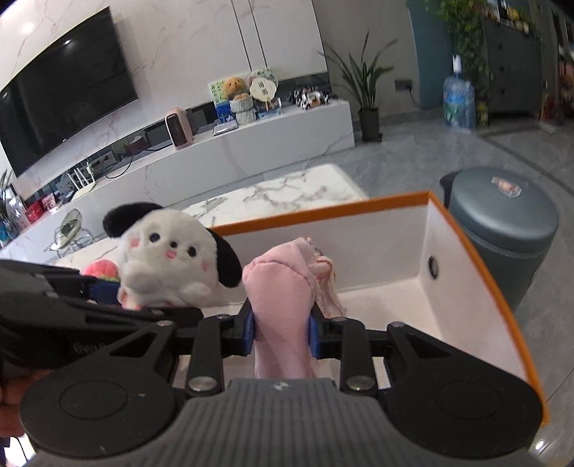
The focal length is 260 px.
sensor-to-pixel 235,33 distance	1.24 meters
front-most of pixel 86,191, pixel 87,61	pixel 87,61
pixel 182,180 depth	1.48 meters
farther from camera (pixel 78,248 vs pixel 400,69)	pixel 400,69
line length pixel 86,191 to pixel 400,69	2.36 meters
